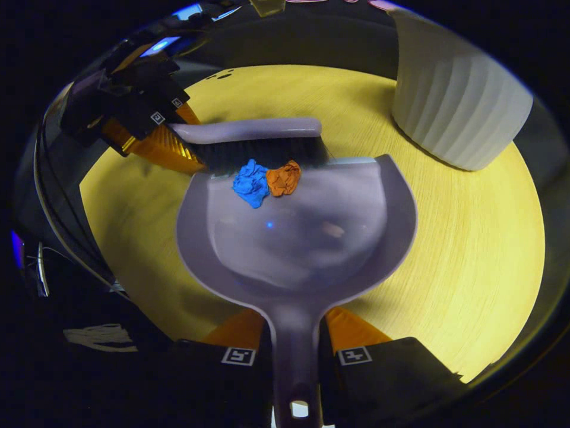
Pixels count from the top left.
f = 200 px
Report the depth difference of the crumpled blue scrap @ x=250, y=182 with respect to the spot at pixel x=326, y=269.
A) 7 millimeters
B) 28 millimeters
C) 14 millimeters
-> B
Report the depth difference of the lilac dustpan @ x=297, y=238 with respect to the spot at pixel x=276, y=331.
A) 218 millimeters
B) 66 millimeters
C) 146 millimeters
D) 98 millimeters
-> B
Going by depth from the camera, is the orange scrap @ x=284, y=177 the nearer one relative to the spot at pixel x=310, y=278?
A) No
B) Yes
-> A
Could you estimate how far the spot at pixel x=137, y=162 is from the camera?
A) 278 millimeters
B) 72 millimeters
C) 142 millimeters
-> A
quick q: the spot at pixel x=199, y=181 under 300 millimeters from the cam?
A) No
B) Yes
-> B
Find the depth of the spot at pixel x=185, y=329.
A) 204 millimeters
B) 460 millimeters
C) 135 millimeters
D) 306 millimeters
-> C
What is the distance between the camera and the spot at pixel x=355, y=234?
A) 72 millimeters
B) 147 millimeters
C) 35 millimeters
D) 301 millimeters
-> B
